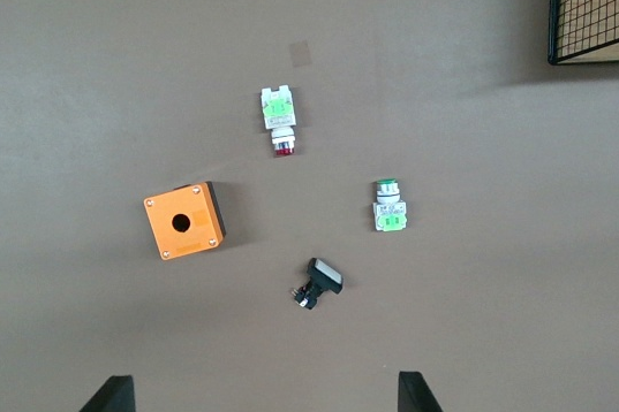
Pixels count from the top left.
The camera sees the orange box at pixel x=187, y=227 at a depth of 53 cm.
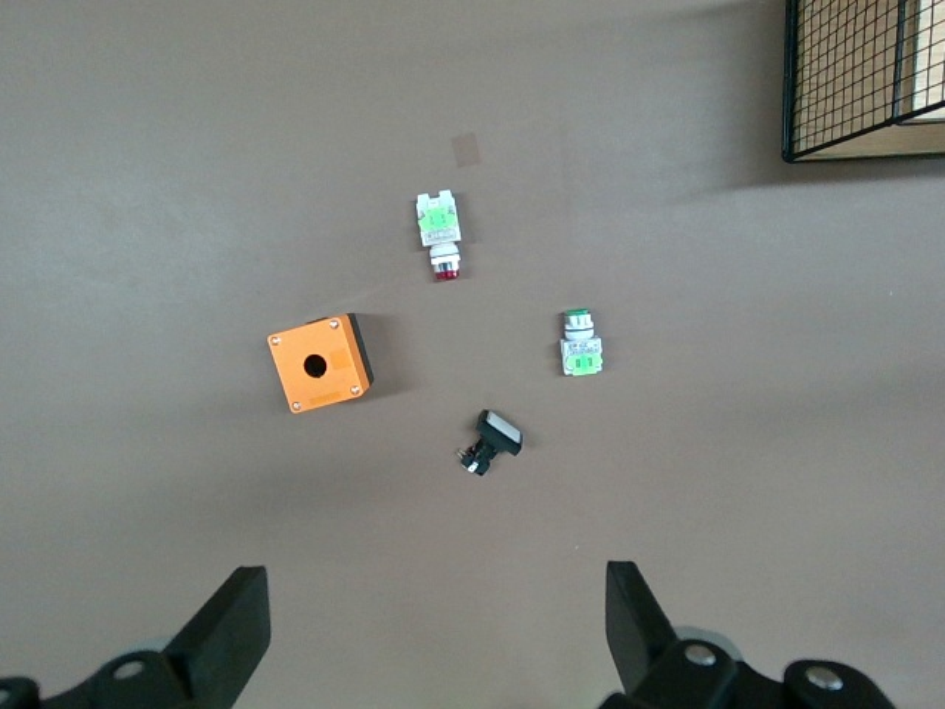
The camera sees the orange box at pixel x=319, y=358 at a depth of 54 cm.
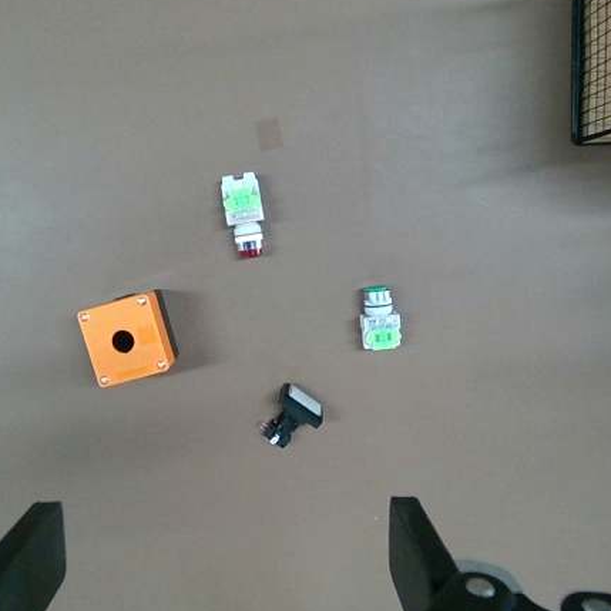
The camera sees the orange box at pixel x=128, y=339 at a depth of 54 cm.
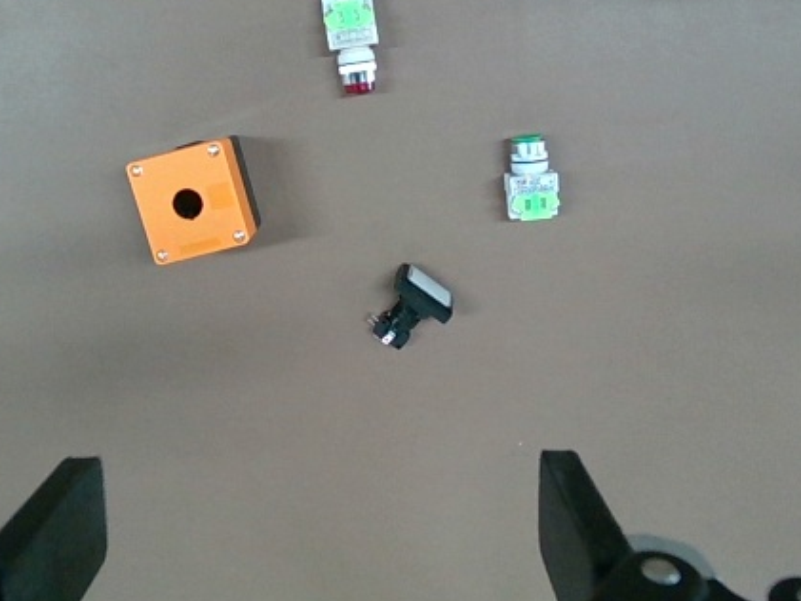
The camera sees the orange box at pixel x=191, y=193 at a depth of 53 cm.
